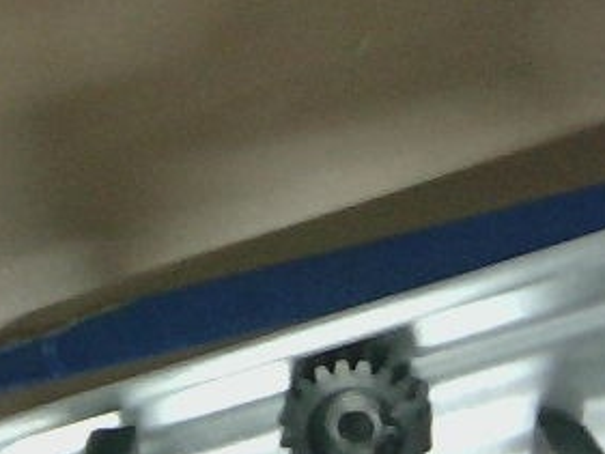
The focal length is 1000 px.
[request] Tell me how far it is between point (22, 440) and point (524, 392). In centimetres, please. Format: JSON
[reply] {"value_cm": 7.8}
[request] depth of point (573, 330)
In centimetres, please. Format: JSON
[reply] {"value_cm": 15.4}
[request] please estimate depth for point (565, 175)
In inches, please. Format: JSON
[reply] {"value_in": 5.8}
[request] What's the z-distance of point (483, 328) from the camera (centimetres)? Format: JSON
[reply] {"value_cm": 15.3}
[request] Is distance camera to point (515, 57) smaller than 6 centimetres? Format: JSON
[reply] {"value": false}
